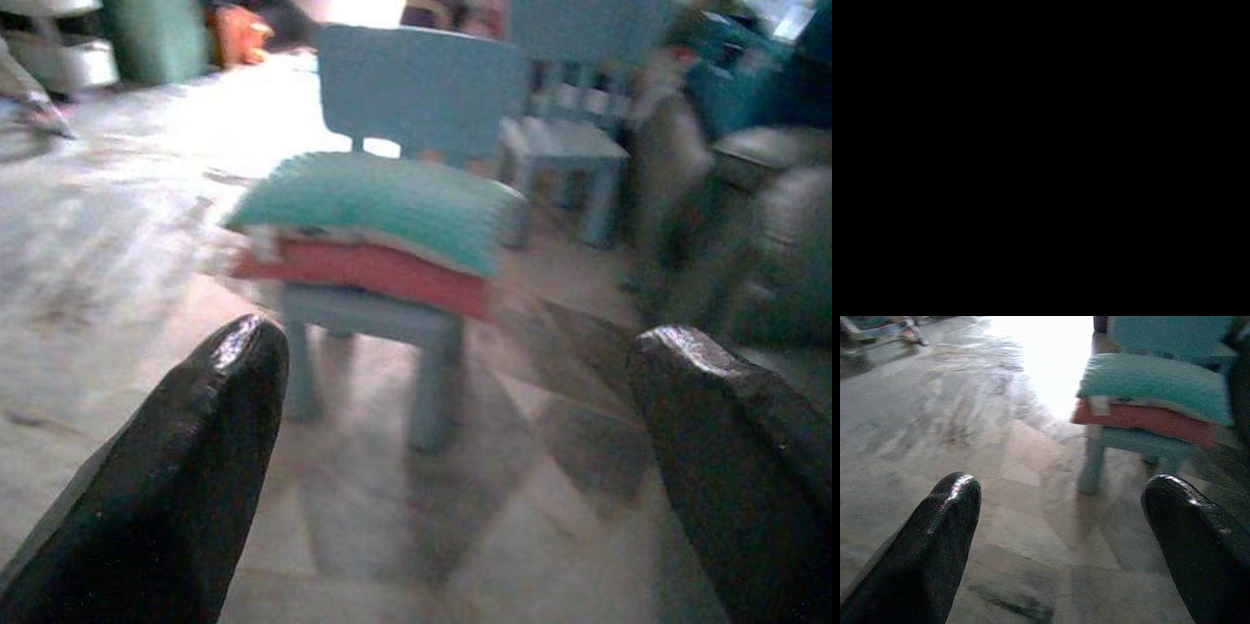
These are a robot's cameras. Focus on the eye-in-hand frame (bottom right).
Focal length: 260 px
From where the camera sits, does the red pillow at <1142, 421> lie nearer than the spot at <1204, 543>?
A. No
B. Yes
A.
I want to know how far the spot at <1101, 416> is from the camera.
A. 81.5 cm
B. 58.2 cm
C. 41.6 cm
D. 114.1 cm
A.
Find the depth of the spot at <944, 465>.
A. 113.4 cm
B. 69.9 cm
A.
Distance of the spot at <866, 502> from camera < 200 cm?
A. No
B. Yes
B.
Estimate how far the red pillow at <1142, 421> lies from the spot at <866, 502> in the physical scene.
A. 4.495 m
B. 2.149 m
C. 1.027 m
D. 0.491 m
C.
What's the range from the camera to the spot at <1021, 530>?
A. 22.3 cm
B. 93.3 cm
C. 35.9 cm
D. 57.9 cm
B.
